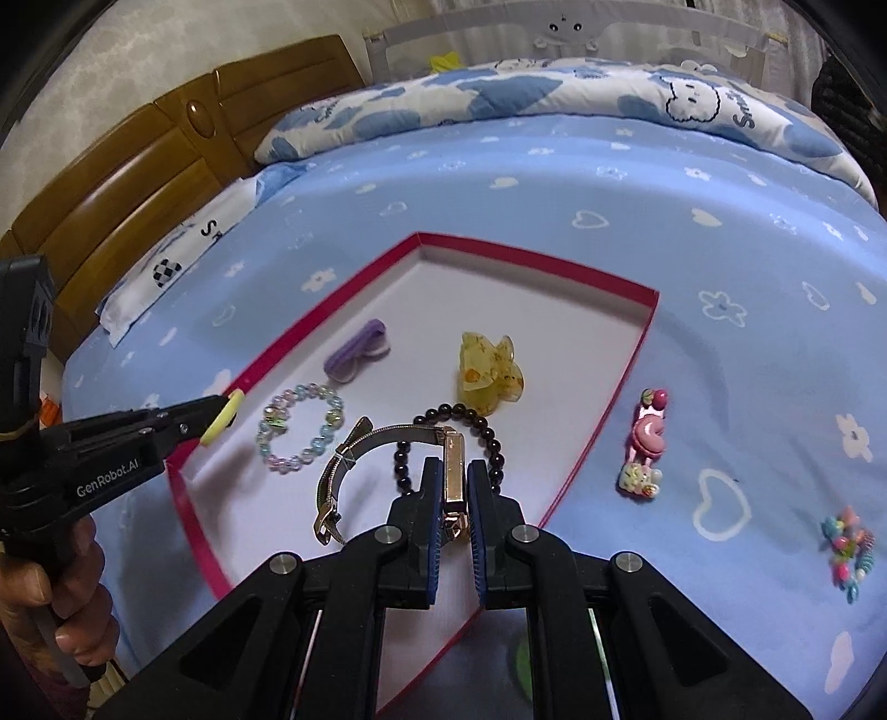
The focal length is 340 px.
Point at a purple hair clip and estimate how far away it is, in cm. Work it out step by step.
Location: (371, 341)
Opposite edges: (331, 378), (386, 329)
Size in pixels = sqrt((386 - 331)**2 + (378 - 329)**2) = 74 px
Actual size ~ 5.0 cm
Depth = focal length * actual size / size in pixels = 340 * 5.0 / 74 = 23.0 cm
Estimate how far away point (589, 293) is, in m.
0.214
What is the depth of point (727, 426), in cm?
14.0
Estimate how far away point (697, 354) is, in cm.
17.2
